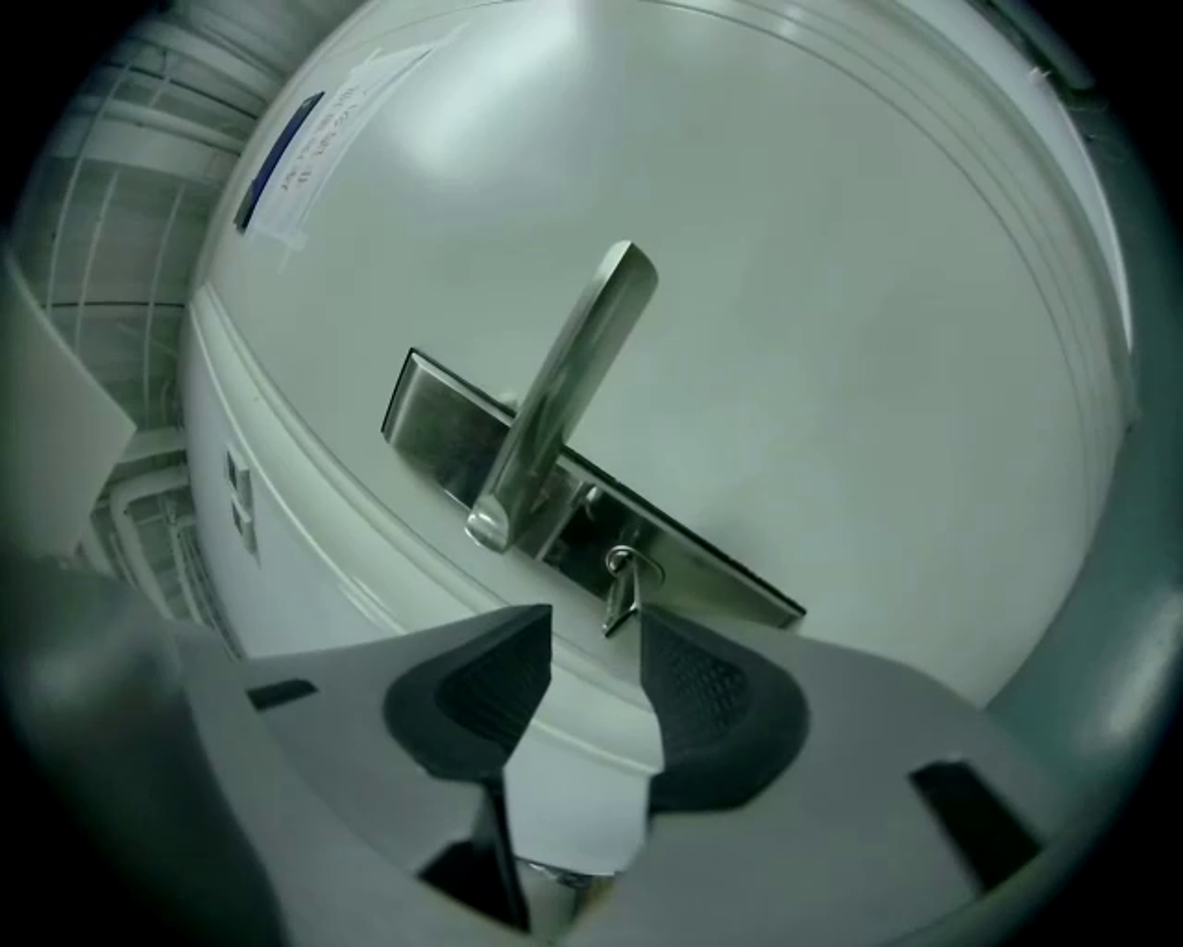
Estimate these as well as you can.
### Grasp planning: width of the handle at <618, 295> (m)?
Somewhere near 0.021 m.

